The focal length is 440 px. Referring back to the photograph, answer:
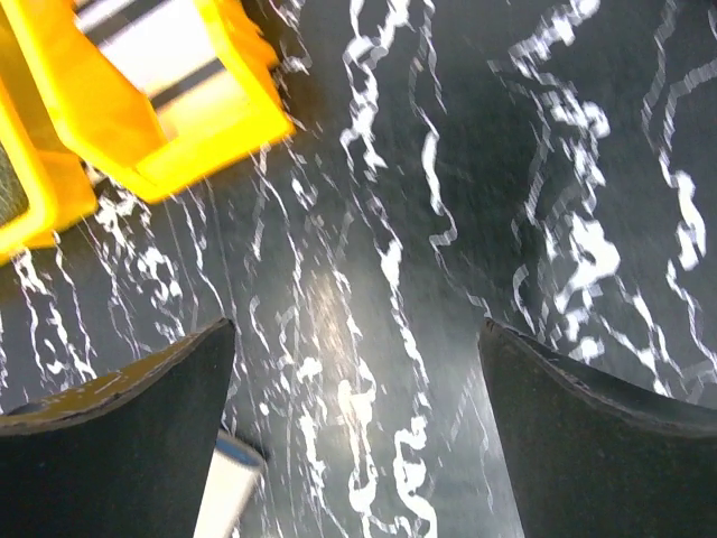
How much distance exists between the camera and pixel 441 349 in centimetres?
30.0

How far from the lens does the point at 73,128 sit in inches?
10.00

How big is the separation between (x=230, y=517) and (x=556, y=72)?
1.296ft

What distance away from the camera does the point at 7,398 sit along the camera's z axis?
0.41 meters

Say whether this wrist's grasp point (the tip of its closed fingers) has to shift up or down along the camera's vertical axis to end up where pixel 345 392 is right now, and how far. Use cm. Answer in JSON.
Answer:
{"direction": "down", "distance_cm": 6.8}

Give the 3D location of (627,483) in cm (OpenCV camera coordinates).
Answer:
(4.1, 3.2, 6.6)

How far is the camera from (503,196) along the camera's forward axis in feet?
0.90

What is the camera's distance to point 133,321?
0.36m

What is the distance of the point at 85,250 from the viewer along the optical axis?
1.179ft

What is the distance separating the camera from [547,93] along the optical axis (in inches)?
10.19

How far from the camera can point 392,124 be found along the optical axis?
284 millimetres

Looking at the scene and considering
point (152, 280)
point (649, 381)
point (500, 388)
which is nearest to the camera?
point (500, 388)

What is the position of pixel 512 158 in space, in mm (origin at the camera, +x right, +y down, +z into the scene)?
(92, -71, 269)

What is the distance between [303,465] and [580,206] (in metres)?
0.27

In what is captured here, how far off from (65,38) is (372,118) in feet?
0.64

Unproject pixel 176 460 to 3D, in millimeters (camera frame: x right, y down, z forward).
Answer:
(-43, 43, 100)

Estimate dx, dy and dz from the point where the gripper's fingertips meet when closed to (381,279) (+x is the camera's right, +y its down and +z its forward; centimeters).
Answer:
(1.4, -1.5, 15.3)

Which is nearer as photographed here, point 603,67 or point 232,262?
point 603,67

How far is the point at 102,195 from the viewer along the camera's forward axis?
0.35 metres

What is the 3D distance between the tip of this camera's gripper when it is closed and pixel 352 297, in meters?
0.16

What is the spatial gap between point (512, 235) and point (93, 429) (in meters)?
0.25

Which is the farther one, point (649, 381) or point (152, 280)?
point (152, 280)

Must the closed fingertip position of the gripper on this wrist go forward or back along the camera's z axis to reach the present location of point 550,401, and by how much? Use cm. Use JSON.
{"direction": "back", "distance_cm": 5.7}

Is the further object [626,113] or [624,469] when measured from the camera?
[626,113]

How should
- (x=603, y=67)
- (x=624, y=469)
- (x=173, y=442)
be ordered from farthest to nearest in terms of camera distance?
(x=603, y=67) → (x=173, y=442) → (x=624, y=469)

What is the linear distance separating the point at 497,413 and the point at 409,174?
0.19 m
